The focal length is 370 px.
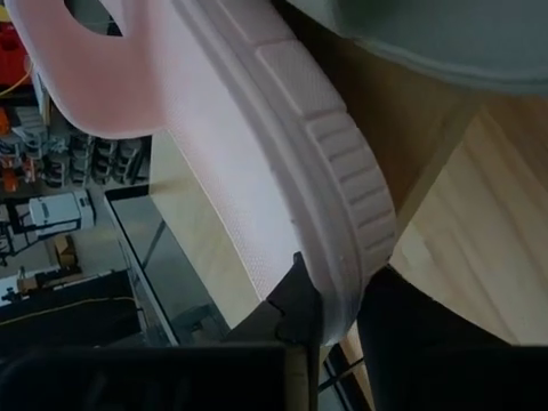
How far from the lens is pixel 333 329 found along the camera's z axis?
0.087 meters

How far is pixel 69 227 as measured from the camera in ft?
17.761

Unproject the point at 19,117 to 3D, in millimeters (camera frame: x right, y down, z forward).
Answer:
(-1641, -573, 2525)

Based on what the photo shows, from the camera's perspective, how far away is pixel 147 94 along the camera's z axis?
0.175 metres

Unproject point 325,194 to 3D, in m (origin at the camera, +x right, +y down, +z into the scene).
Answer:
(0.012, -0.002, 0.081)

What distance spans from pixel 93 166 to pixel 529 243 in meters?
3.410

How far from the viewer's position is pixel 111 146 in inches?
118.26

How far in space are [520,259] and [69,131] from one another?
3005 millimetres

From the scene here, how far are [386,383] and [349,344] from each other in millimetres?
314

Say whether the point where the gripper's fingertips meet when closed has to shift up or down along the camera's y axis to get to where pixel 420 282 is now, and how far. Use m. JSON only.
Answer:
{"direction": "down", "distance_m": 0.040}

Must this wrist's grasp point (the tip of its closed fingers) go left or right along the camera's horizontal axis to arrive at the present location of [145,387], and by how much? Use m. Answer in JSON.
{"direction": "left", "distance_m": 0.031}

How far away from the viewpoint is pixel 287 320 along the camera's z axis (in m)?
0.066

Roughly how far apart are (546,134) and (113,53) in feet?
0.734

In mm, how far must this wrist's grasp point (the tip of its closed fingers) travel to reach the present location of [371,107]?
53

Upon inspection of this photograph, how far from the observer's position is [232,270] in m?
0.212

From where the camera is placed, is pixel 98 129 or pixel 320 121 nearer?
pixel 320 121

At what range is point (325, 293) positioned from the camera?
84mm

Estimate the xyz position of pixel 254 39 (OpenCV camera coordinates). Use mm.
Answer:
(-5, -40, 89)

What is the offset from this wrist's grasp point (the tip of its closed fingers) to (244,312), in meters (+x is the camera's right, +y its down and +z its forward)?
(-0.035, 0.040, 0.101)

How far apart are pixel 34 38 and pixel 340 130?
0.144 metres

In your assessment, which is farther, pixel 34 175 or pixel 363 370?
pixel 34 175

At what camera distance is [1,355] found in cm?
384.4

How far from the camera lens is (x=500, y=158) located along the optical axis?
215 mm

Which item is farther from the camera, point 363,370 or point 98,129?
point 363,370

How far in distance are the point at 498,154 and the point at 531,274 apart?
0.250 ft

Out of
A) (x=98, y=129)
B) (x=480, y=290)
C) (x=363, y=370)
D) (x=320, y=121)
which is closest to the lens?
(x=320, y=121)

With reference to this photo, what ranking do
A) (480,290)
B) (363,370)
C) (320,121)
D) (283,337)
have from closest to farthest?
(283,337), (320,121), (480,290), (363,370)
